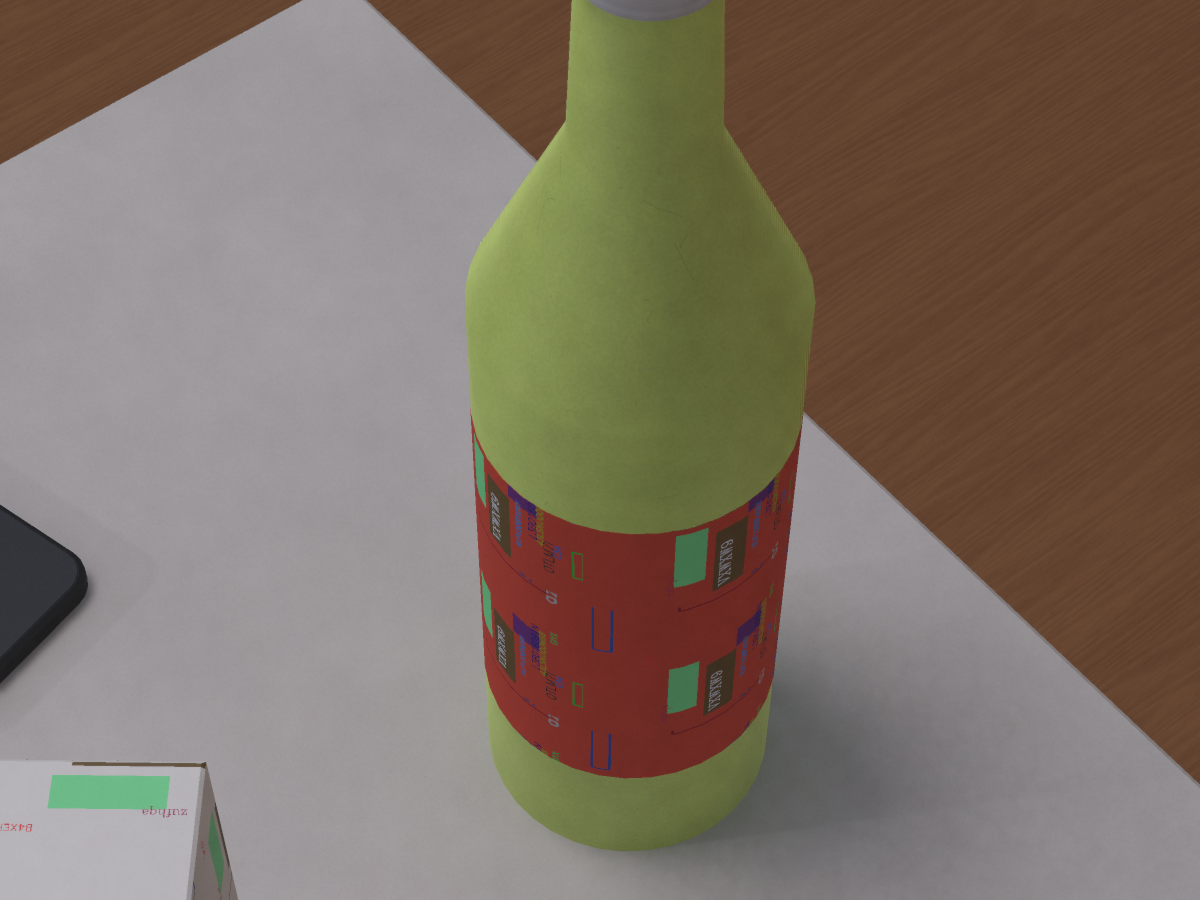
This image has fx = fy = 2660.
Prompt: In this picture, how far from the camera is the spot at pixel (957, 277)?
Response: 186 cm

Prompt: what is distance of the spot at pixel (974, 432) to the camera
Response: 178 cm

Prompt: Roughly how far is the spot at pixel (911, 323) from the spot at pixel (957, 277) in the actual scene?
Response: 5 cm

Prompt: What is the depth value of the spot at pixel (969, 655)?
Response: 74 cm

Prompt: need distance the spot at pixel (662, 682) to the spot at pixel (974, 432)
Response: 117 cm

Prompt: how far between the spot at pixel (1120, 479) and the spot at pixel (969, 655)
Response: 105 cm

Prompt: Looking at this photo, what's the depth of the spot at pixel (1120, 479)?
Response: 176 cm

